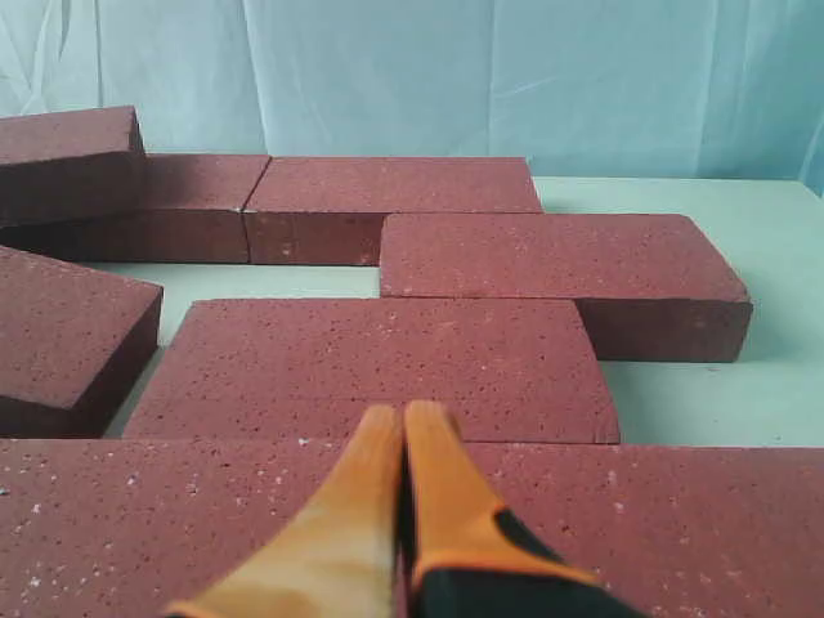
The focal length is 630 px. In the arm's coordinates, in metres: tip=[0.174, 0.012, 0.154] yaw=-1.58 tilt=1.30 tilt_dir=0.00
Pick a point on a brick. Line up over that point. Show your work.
Brick: at (657, 295)
Spot straight below the gripper: below the picture
Error right in the picture: about 0.155 m
Error up in the picture: about 0.238 m
Picture right, in the arm's axes = (cos(yaw), sin(yaw)) = (cos(-1.58), sin(-1.58)) = (-0.009, -1.000)
Picture up, in the arm's axes = (-sin(yaw), cos(yaw)) = (1.000, -0.009)
Move = error right * picture right + error up * picture up = 0.155 * (-0.009, -1.000) + 0.238 * (1.000, -0.009) = (0.237, -0.157) m
Goal = tip + move = (0.174, 0.012) + (0.237, -0.157) = (0.411, -0.145) m
Length of the move = sqrt(0.237^2 + (-0.157)^2) = 0.284 m
Lined up already (within 0.02 m)? 0.284 >= 0.02, so no
